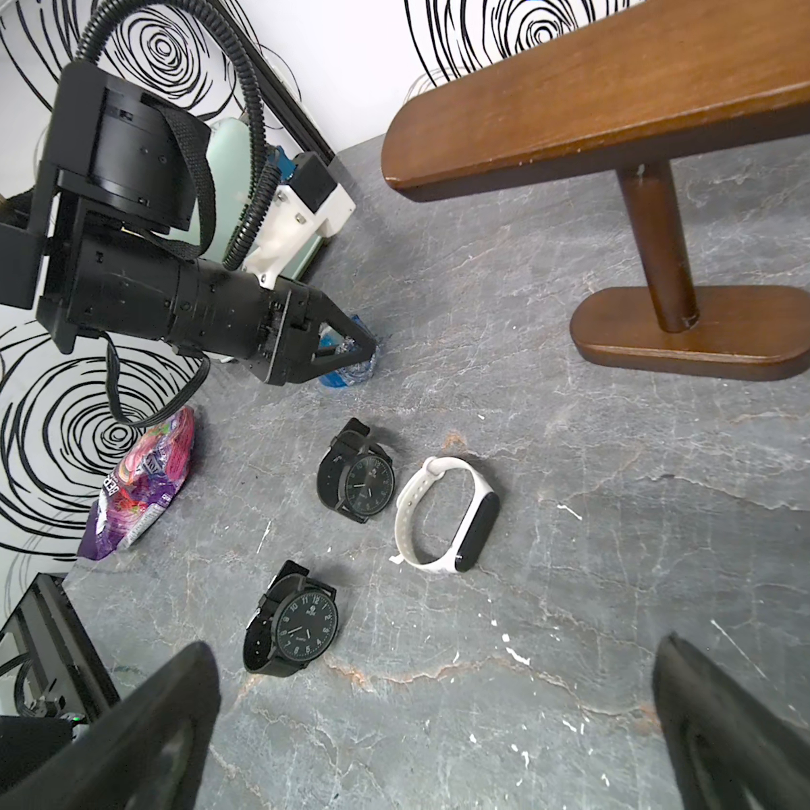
width of the purple snack bag near column 149, row 476 in scene ... 6.8 cm
nearer of the dark brown wooden stand near column 738, row 333 and the purple snack bag near column 149, row 476 ... The dark brown wooden stand
